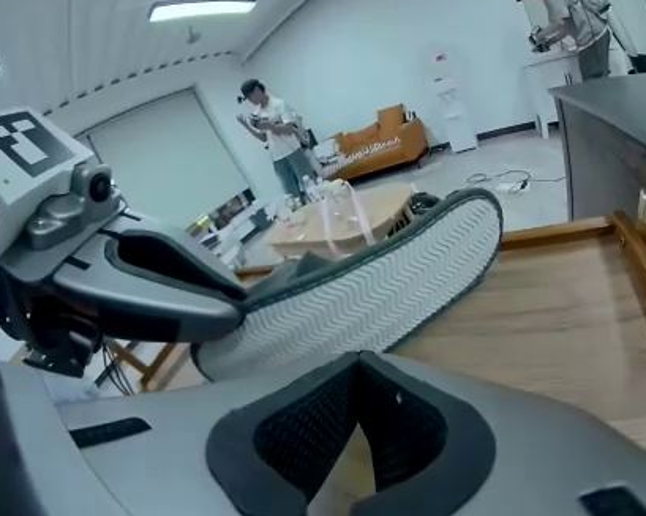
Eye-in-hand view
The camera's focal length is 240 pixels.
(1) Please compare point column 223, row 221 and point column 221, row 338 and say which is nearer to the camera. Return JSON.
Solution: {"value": "point column 221, row 338"}
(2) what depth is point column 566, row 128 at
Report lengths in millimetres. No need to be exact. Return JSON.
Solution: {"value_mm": 263}
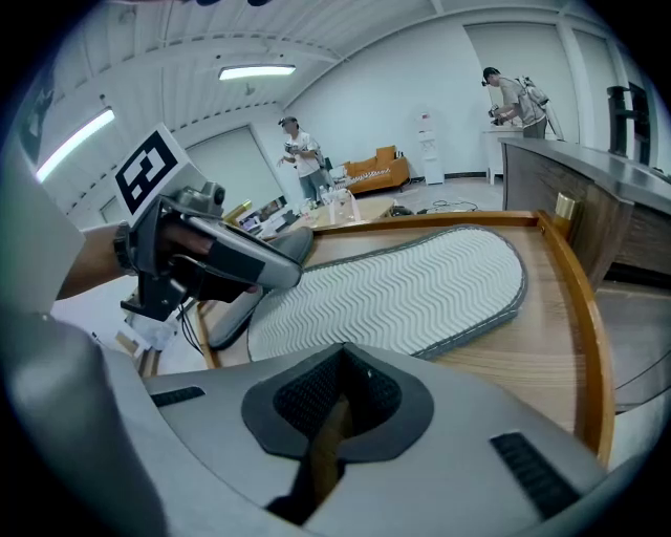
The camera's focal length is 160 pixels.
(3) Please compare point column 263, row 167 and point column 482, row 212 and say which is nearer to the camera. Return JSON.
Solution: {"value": "point column 482, row 212"}
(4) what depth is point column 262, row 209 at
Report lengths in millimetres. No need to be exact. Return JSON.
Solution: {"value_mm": 3242}
